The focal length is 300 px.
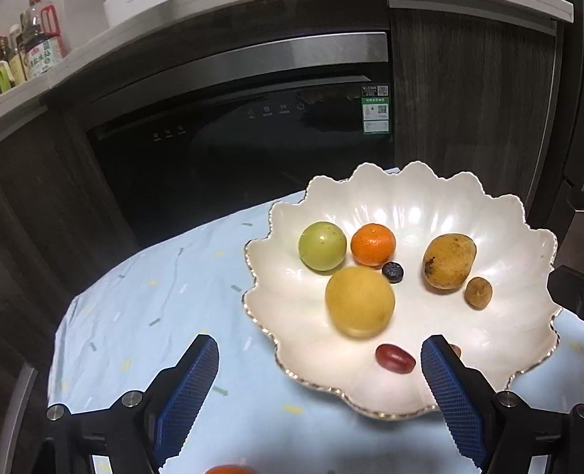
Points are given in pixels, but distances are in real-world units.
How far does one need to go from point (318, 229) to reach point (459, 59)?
1.221ft

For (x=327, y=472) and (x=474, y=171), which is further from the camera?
(x=474, y=171)

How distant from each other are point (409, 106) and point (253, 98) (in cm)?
25.3

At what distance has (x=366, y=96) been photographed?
0.429 meters

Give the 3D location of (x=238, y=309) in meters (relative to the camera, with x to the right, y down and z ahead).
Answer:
(-0.056, 0.073, 0.297)

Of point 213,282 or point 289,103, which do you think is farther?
point 289,103

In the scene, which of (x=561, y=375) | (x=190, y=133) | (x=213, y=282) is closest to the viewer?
(x=561, y=375)

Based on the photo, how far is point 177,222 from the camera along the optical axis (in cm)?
63.8

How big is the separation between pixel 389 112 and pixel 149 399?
1.605ft

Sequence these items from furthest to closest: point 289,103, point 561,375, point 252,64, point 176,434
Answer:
point 289,103 → point 252,64 → point 561,375 → point 176,434

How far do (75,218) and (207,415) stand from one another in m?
0.531

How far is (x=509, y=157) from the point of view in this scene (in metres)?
0.452

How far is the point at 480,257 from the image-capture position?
0.271 metres

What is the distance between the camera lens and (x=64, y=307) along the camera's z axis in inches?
18.27

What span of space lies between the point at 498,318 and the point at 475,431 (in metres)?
0.211

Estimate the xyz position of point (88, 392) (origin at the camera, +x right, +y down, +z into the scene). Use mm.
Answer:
(-223, 158, 234)

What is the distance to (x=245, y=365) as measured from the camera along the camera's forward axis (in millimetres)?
248

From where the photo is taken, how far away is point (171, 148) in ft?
1.699

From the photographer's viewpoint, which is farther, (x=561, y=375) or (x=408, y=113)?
(x=408, y=113)

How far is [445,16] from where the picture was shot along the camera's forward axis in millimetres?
320

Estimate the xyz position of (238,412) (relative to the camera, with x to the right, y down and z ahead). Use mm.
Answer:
(-47, 143, 213)

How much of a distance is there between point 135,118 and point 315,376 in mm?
533

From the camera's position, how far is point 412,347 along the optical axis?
0.734 feet
